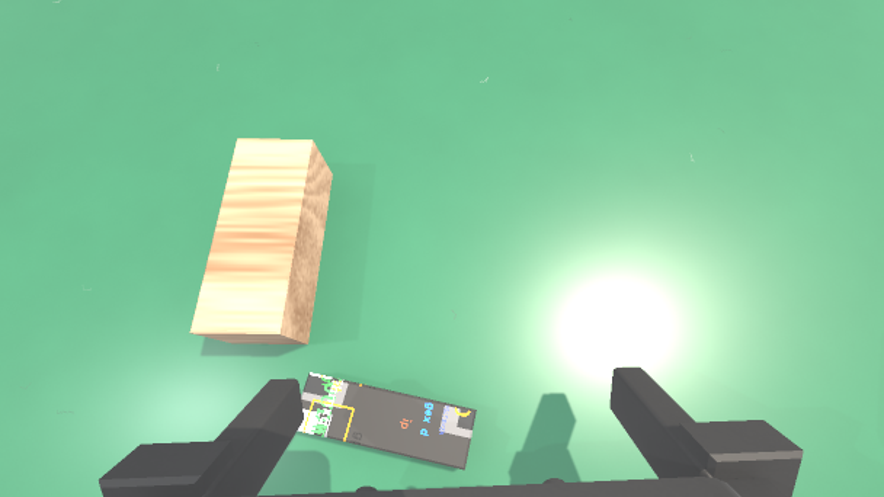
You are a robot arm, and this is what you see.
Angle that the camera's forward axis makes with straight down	23 degrees
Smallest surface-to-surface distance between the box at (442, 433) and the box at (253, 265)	0.5 inches
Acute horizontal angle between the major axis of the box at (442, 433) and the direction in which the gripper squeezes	14 degrees
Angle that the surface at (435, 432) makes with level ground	0 degrees
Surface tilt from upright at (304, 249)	0 degrees
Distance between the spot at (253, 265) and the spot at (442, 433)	3.7 inches
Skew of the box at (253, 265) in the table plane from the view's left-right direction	88 degrees
